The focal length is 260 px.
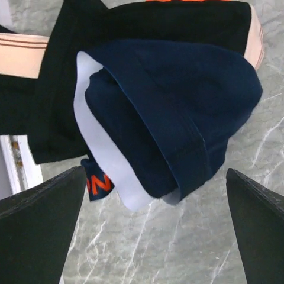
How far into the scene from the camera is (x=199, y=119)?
17.9 cm

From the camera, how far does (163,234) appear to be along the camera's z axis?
29.1cm

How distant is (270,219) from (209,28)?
172 millimetres

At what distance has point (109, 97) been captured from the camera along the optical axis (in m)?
0.184

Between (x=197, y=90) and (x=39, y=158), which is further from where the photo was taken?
(x=39, y=158)

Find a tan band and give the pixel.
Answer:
(16, 54)

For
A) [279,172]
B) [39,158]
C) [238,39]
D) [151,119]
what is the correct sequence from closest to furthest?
[151,119], [238,39], [39,158], [279,172]

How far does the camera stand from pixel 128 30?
20.7 cm

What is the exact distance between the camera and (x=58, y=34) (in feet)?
0.727

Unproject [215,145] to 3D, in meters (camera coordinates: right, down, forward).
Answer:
(0.055, 0.002, 0.184)

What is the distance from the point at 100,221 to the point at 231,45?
0.224 metres

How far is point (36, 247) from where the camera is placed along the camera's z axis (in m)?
0.097

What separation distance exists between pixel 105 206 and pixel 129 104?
0.483 feet

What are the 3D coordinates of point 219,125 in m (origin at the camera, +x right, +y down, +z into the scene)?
(0.057, -0.012, 0.183)

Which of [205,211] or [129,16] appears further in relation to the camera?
[205,211]

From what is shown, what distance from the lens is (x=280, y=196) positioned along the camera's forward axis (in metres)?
0.097

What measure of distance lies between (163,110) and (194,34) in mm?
79

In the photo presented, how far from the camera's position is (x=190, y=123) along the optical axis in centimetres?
17.7
